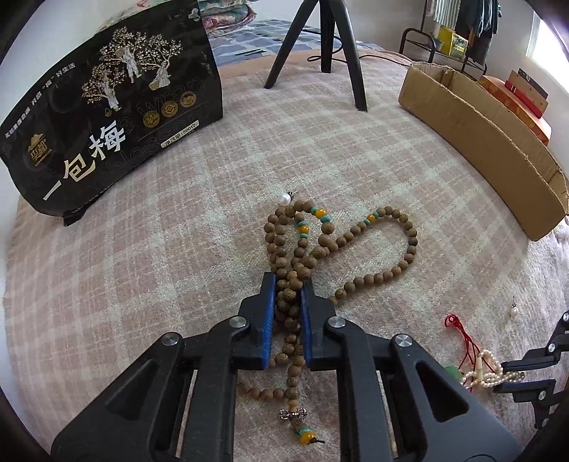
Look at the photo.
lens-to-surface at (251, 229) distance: 0.142 metres
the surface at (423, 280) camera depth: 0.118 metres
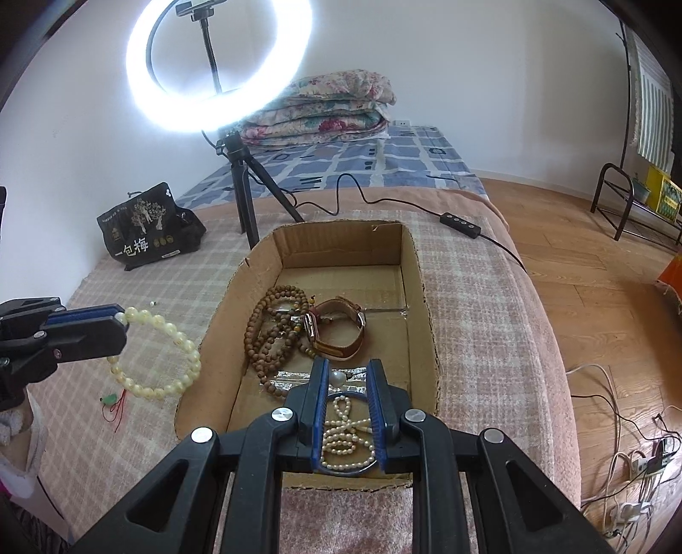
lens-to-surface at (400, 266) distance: 0.315 metres
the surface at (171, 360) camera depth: 0.258 metres
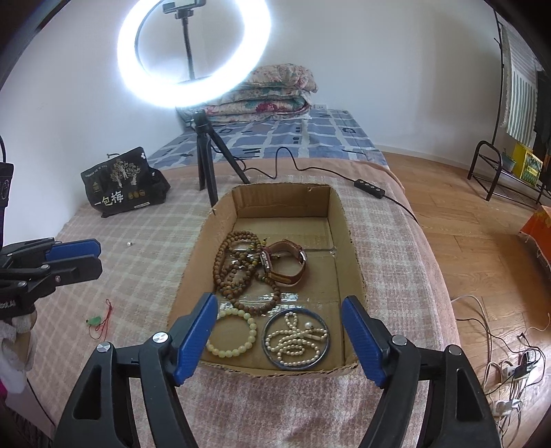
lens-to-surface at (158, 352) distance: 0.062 metres
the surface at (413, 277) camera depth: 0.244 metres
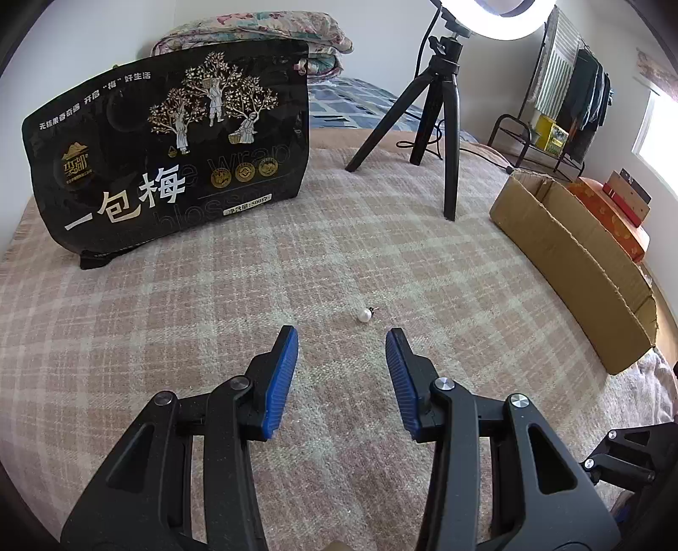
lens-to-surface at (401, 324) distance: 0.163 metres
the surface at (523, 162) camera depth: 1.776 metres
